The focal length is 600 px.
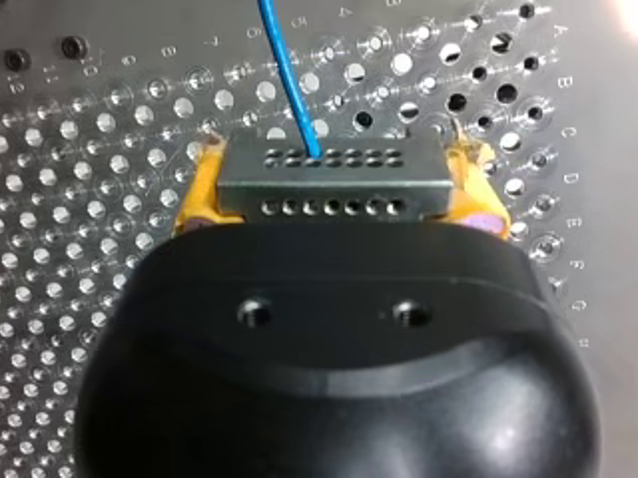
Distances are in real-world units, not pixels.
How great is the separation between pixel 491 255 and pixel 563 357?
1.9cm

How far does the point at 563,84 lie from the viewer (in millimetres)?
247

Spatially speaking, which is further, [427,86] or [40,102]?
[40,102]

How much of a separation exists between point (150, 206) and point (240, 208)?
0.617ft

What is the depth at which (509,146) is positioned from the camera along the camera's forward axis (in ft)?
0.856

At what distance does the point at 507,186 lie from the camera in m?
0.266

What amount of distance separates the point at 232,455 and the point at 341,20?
21.9 centimetres

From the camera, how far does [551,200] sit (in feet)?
0.866

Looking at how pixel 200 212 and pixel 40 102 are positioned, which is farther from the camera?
pixel 40 102

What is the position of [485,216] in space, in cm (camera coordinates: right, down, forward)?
(3.4, -0.5, 12.1)

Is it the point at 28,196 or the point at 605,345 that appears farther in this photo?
the point at 28,196

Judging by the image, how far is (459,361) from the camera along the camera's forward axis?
0.235ft

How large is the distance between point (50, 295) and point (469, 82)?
24.3 cm

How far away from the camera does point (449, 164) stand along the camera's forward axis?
131mm

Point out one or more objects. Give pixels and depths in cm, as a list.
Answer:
- connector (333, 180): 11.9 cm

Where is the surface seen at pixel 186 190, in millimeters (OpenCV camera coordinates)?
(-65, -24, 291)

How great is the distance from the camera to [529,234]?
0.888ft

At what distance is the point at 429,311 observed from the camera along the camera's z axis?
0.256ft
